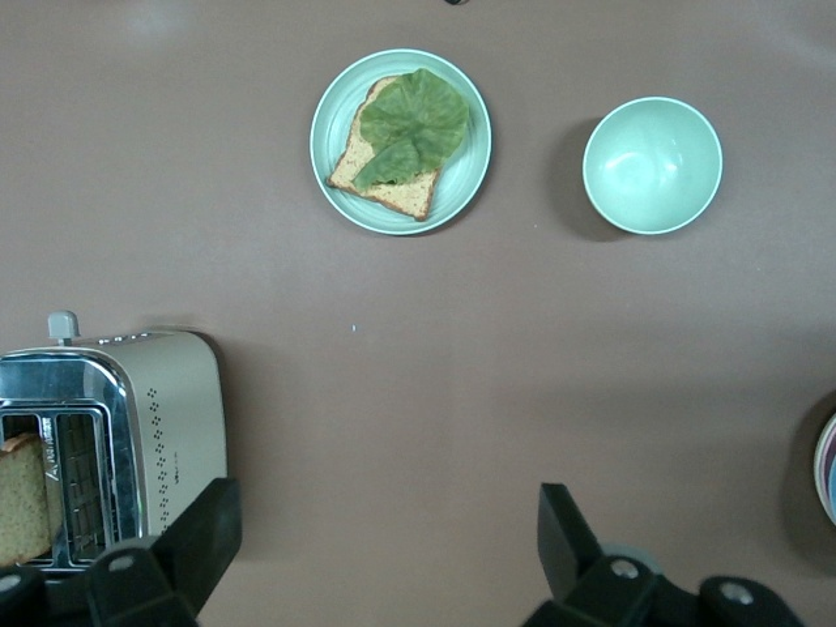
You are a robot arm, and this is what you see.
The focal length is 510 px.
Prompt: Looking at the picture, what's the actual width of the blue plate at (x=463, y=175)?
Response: ~19.9 cm

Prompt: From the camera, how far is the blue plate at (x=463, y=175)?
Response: ~56.0 cm

